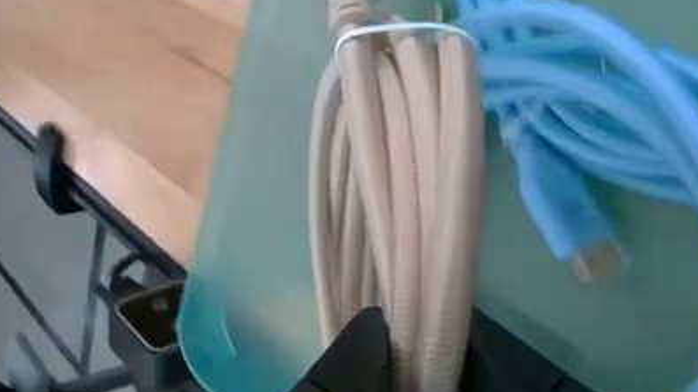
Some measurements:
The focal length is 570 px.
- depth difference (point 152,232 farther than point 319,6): 112 mm.
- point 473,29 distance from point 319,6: 85 mm.
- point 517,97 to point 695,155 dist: 58 mm.
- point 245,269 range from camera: 291 mm.
